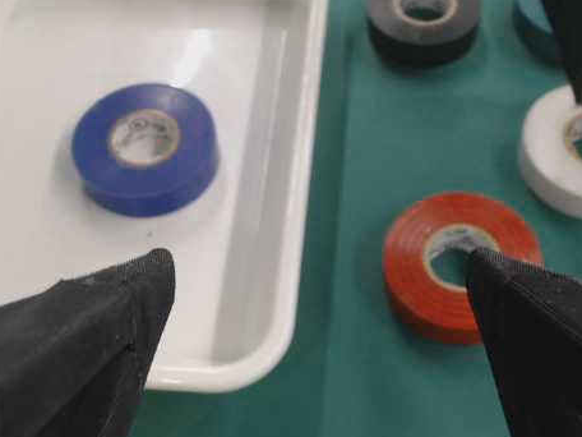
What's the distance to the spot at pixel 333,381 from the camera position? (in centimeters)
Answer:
36.9cm
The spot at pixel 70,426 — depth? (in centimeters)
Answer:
13.4cm
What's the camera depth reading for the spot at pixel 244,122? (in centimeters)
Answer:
45.4cm
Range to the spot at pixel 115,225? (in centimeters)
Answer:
42.0cm
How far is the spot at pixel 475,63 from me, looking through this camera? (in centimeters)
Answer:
47.0cm
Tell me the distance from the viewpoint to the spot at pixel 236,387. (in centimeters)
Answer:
32.8cm
